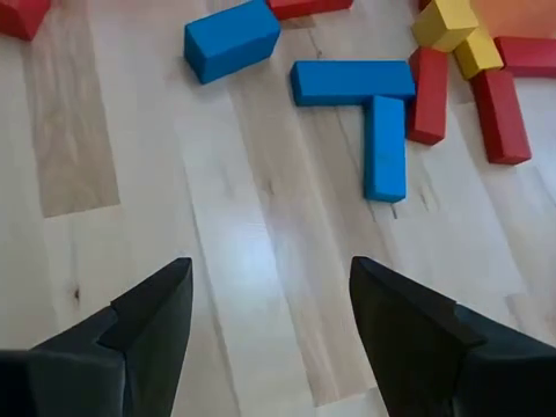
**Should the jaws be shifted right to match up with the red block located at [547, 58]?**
yes

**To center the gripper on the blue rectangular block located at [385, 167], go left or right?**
right

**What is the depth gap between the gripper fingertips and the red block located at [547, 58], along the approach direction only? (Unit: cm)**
about 23.9 centimeters

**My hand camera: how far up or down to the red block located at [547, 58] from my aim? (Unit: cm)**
up by 6.6 centimeters

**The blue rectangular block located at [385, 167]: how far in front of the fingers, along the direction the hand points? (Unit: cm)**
about 15.4 centimeters

